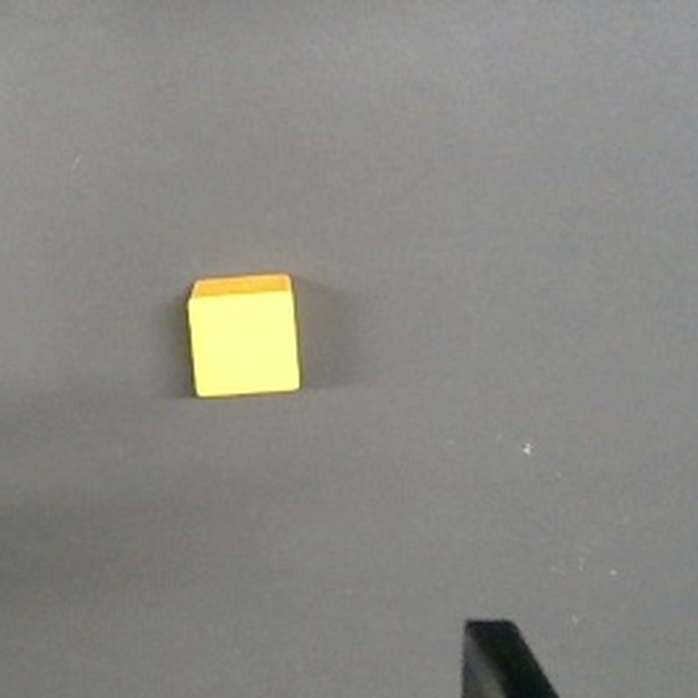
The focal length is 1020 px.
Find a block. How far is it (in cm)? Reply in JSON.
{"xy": [242, 318], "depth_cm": 48.8}
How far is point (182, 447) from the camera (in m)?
0.559
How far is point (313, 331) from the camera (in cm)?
54.4
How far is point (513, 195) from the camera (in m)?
0.526
